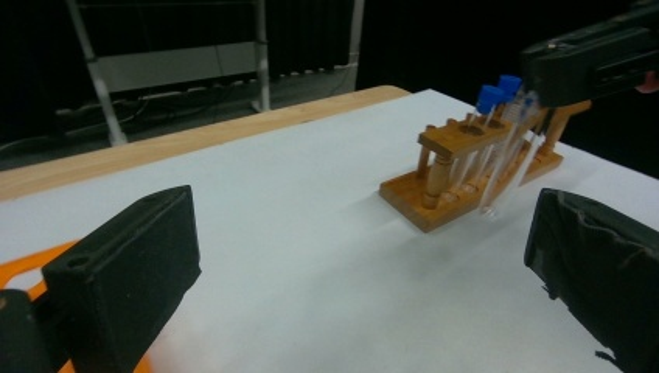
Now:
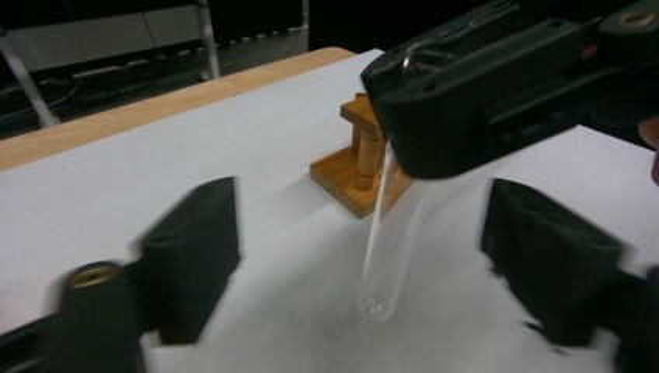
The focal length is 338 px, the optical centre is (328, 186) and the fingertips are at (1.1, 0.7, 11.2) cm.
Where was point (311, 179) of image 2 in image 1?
[380, 196]
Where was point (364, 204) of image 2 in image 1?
[430, 220]
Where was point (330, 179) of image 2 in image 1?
[399, 197]
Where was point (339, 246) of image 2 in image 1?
[404, 256]
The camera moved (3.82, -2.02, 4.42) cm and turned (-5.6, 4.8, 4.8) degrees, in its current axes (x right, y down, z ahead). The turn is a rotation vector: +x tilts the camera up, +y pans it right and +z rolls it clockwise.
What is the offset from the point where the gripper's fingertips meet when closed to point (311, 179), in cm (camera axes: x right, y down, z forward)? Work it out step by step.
Match in image 1: (380, 196)
Lens distortion: small
With the camera's turn undone = (380, 196) rotated by (5.6, -4.8, -4.8) degrees = (351, 160)
Disparity in x = 351 - 311 = 40 px
Pixels from centre = 351 - 328 = 23 px
Depth = (focal length * move right - pixels from centre * move ahead) / disparity = (338 * 3.82 - 23 * 4.42) / 40 = (1291.16 - 101.66) / 40 = 1189.5 / 40 = 29.7 cm
Right of the camera = (x - centre x) * depth / focal length = (311 - 328) * 29.7 / 338 = -1.5 cm
Down from the camera = (y - centre y) * depth / focal length = (179 - 186) * 29.7 / 338 = -0.6 cm
Offset = (right, down, depth) - fingertips = (-1.5, -0.6, 29.7) - (1.1, 0.7, 11.2) = (-2.6, -1.3, 18.5) cm
If I closed now, would that point be between the fingertips? no
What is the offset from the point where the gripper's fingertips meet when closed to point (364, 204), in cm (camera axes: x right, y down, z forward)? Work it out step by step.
Match in image 1: (430, 220)
Lens distortion: small
With the camera's turn undone = (430, 220) rotated by (5.6, -4.8, -4.8) degrees = (401, 179)
Disparity in x = 401 - 364 = 37 px
Pixels from centre = 401 - 328 = 73 px
Depth = (focal length * move right - pixels from centre * move ahead) / disparity = (338 * 3.82 - 73 * 4.42) / 37 = (1291.16 - 322.66) / 37 = 968.5 / 37 = 26.2 cm
Right of the camera = (x - centre x) * depth / focal length = (364 - 328) * 26.2 / 338 = 2.8 cm
Down from the camera = (y - centre y) * depth / focal length = (204 - 186) * 26.2 / 338 = 1.4 cm
Offset = (right, down, depth) - fingertips = (2.8, 1.4, 26.2) - (1.1, 0.7, 11.2) = (1.7, 0.7, 15.0) cm
If I closed now, would that point be between the fingertips? no
